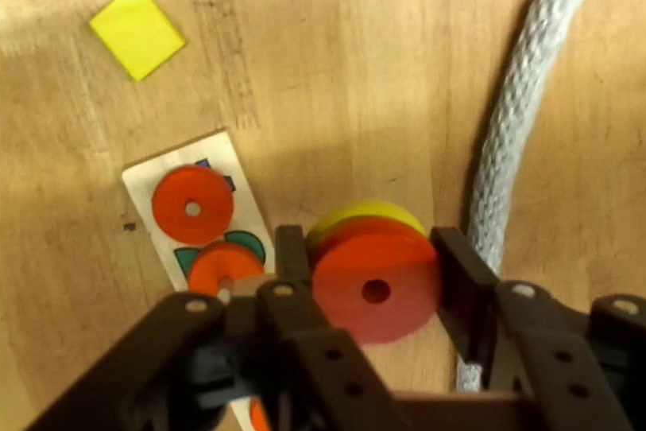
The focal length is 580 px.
the yellow block seen at column 138, row 33 grip opening: 33 mm
larger camera distance the yellow block seen at column 138, row 33 or the orange circle seen at column 376, row 316: the yellow block
the yellow circle seen at column 372, row 210 depth estimate: 159 mm
